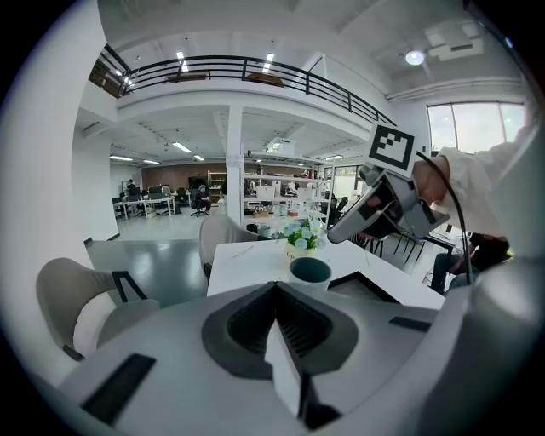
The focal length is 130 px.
**Estimate the distance between the camera and the spot at x=163, y=237. (Unit: m) Tell me briefly.**
2.49 metres, roughly.

**Estimate the distance between the camera and the spot at x=324, y=142. (Unit: m) Tell me briefly.**
3.70 metres, roughly.

**Estimate the distance between the camera and the spot at x=158, y=163. (Unit: m) Tell me briefly.**
4.65 metres, roughly.

